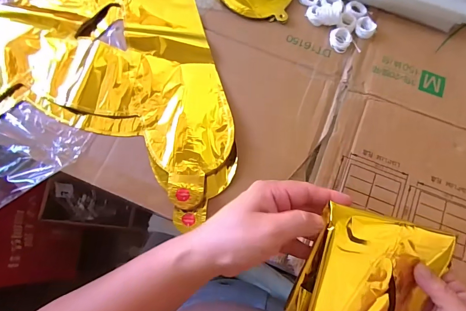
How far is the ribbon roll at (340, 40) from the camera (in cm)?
41.9
